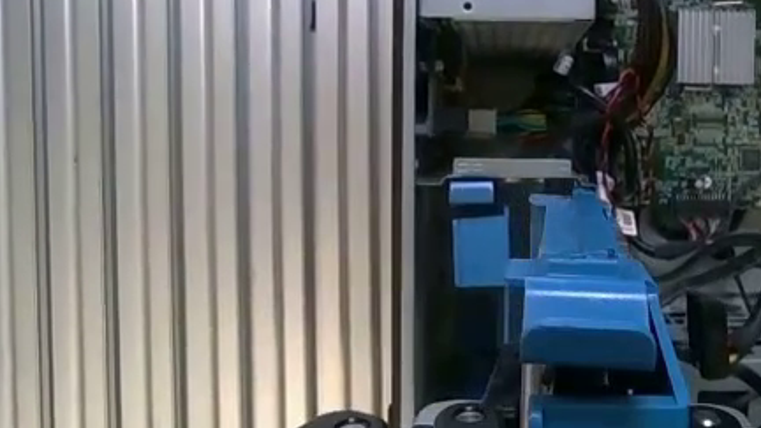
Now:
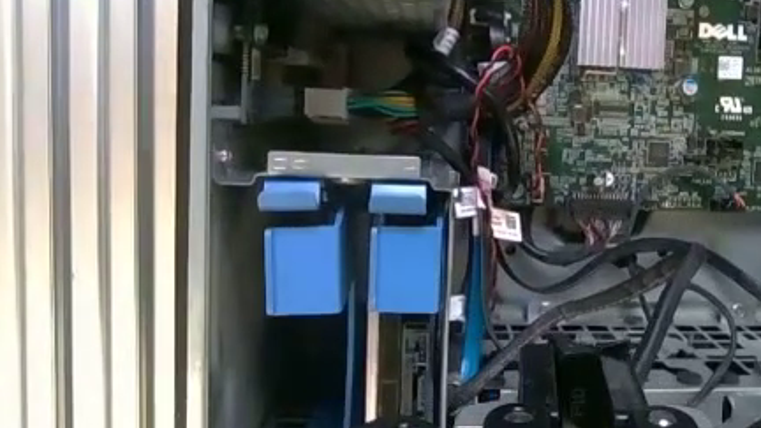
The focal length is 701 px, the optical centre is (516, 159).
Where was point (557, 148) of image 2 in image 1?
[660, 156]
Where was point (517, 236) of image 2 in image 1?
[633, 231]
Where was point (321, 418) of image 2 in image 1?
[473, 386]
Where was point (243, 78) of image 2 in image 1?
[429, 102]
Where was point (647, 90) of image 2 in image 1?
[739, 103]
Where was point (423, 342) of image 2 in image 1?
hidden
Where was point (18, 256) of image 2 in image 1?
[211, 258]
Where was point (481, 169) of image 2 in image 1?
[601, 174]
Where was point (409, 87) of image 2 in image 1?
[535, 106]
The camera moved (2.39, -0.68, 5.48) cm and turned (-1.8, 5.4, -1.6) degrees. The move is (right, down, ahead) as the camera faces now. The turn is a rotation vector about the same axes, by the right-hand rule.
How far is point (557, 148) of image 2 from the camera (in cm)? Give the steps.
In image 1: (660, 156)
Lens distortion: small
Corrected for the turn = (660, 156) rotated by (1.8, -5.4, 1.6) degrees = (593, 137)
Shift in x = 593 − 557 = 36 px
Pixels from centre = 593 − 516 = 77 px
Depth = (focal length × move right − pixels from centre × move ahead) ÷ shift = (701 × 2.39 − 77 × 5.48) ÷ 36 = (1675.39 − 421.96) ÷ 36 = 1253.43 ÷ 36 = 34.8 cm
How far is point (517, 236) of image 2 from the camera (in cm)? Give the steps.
In image 1: (633, 231)
Lens distortion: small
Corrected for the turn = (633, 231) rotated by (1.8, -5.4, 1.6) degrees = (564, 210)
Shift in x = 564 − 517 = 47 px
Pixels from centre = 564 − 516 = 48 px
Depth = (focal length × move right − pixels from centre × move ahead) ÷ shift = (701 × 2.39 − 48 × 5.48) ÷ 47 = (1675.39 − 263.04) ÷ 47 = 1412.35 ÷ 47 = 30.0 cm
